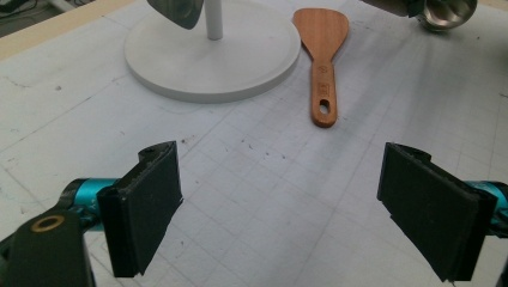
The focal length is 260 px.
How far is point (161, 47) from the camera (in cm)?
29.9
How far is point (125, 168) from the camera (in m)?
0.212
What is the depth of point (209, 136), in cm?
23.5
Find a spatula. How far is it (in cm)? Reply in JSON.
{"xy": [321, 24], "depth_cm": 34.6}
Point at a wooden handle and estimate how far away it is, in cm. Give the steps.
Pixel: (324, 98)
Endpoints: (312, 93), (334, 93)
Size in the image = 334 - 312 = 22 px
True size ≈ 2.3 cm
Distance from the camera = focal length × true size / size in the image = 260 × 2.3 / 22 = 27.2 cm
